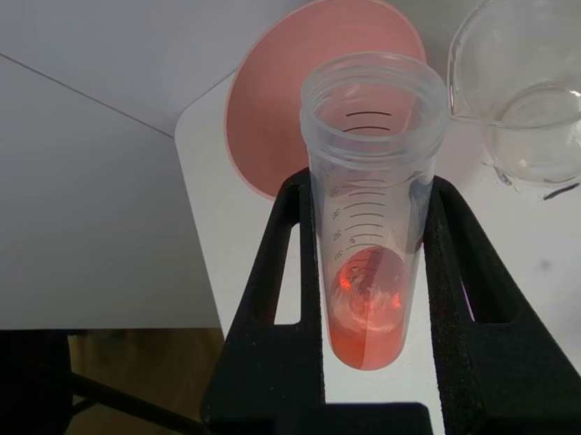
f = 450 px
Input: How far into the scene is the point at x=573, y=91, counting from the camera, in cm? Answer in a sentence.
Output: Relative to the camera, the point at x=573, y=91 sits at a depth of 27.6 centimeters.
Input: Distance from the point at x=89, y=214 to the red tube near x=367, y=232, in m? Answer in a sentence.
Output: The actual distance between the red tube near x=367, y=232 and the point at x=89, y=214 is close to 0.511 meters.
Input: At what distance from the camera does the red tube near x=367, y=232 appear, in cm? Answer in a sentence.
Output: From the lens, the red tube near x=367, y=232 is about 11.0 centimeters away.
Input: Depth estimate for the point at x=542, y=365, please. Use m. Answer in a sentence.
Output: The camera is separated from the point at x=542, y=365 by 0.067 meters.
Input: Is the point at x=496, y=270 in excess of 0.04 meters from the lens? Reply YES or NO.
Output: YES
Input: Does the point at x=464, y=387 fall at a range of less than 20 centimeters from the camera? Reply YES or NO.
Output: YES
